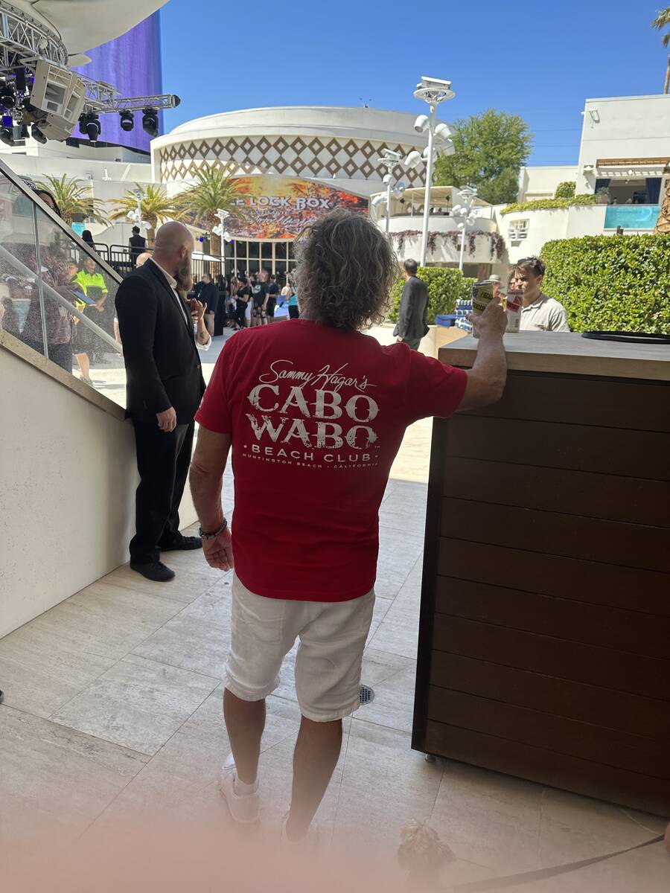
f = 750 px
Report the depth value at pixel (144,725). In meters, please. Approximately 2.685 m.
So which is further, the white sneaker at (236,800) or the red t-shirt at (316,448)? The white sneaker.
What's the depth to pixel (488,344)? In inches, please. Approximately 85.1 in.
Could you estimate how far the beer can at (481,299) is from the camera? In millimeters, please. Approximately 2202 mm.
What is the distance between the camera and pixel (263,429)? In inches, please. Approximately 73.4 in.
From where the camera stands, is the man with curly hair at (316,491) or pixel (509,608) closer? The man with curly hair at (316,491).
